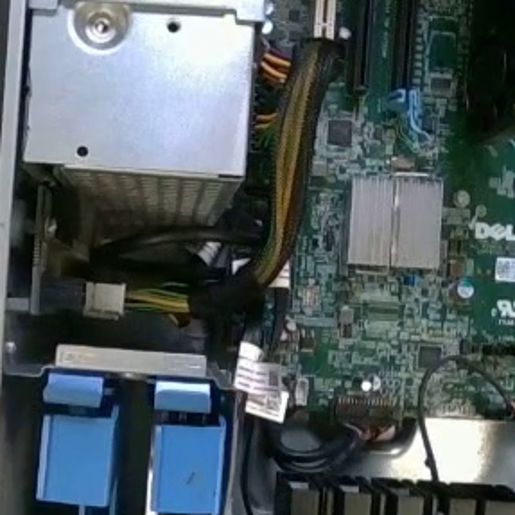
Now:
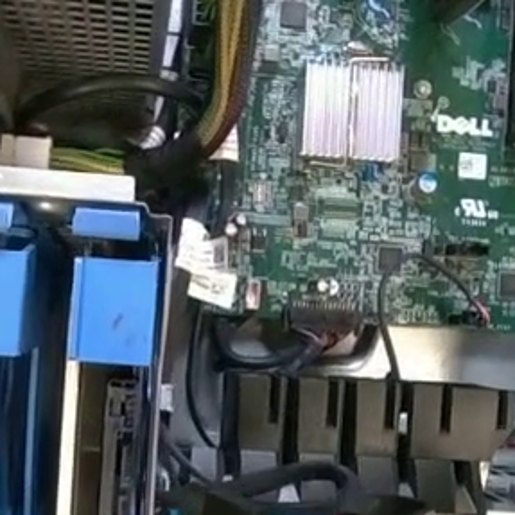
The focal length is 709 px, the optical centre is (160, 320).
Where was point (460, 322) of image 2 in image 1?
[495, 418]
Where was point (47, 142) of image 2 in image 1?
[122, 288]
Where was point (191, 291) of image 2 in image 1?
[248, 408]
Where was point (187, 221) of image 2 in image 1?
[244, 345]
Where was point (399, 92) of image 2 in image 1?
[439, 204]
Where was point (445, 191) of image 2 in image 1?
[483, 293]
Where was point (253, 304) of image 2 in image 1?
[302, 400]
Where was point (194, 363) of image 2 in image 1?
[249, 451]
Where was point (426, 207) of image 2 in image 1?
[464, 309]
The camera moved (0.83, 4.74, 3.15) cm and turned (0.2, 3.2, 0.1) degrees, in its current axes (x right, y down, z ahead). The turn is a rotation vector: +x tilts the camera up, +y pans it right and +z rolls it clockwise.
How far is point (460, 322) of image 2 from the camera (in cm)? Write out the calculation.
Same point in image 1: (495, 418)
Lens distortion: small
Without the rotation = (495, 418) rotated by (-0.2, -3.2, -0.1) degrees = (448, 418)
Shift in y = 418 - 322 = 96 px
Pixels from centre = 418 - 320 = 98 px
Depth = (focal length · move down - pixels from centre · move ahead) / shift = (709 · 4.74 - 98 · 3.15) / 96 = (3360.66 - 308.7) / 96 = 3051.96 / 96 = 31.8 cm
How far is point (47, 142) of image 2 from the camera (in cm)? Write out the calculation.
Same point in image 1: (122, 288)
Lens distortion: small
Without the rotation = (122, 288) rotated by (-0.2, -3.2, -0.1) degrees = (82, 290)
Shift in y = 290 - 142 = 148 px
Pixels from centre = 290 - 320 = -30 px
Depth = (focal length · move down - pixels from centre · move ahead) / shift = (709 · 4.74 - (-30) · 3.15) / 148 = (3360.66 - (-94.5)) / 148 = 3455.16 / 148 = 23.3 cm
